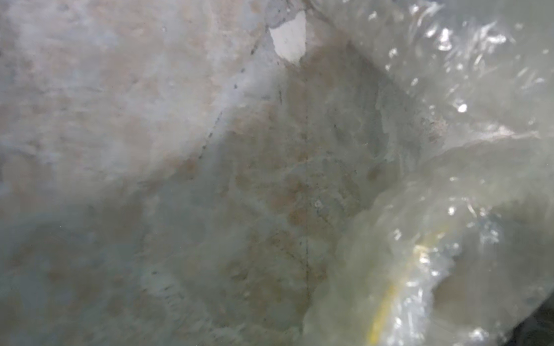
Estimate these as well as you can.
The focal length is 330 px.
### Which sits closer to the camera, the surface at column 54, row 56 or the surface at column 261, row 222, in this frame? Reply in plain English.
That's the surface at column 54, row 56.

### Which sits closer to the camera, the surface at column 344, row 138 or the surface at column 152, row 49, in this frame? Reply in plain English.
That's the surface at column 152, row 49.

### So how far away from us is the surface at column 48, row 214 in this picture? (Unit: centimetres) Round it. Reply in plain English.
Around 10 cm.

